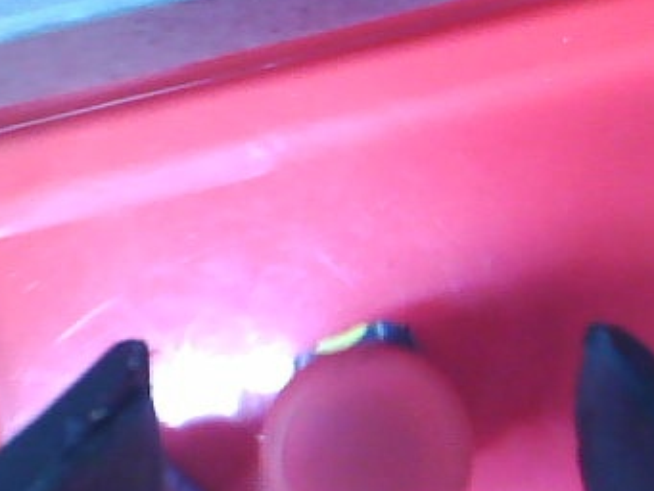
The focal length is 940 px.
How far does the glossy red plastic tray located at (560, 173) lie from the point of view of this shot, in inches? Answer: 9.6in
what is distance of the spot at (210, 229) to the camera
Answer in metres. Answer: 0.252m
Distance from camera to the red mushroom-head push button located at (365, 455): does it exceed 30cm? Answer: no
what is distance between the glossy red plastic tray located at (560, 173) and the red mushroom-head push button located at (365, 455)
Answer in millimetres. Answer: 108mm
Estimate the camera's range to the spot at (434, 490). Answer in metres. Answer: 0.168m
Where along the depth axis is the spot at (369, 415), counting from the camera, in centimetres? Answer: 16.9cm
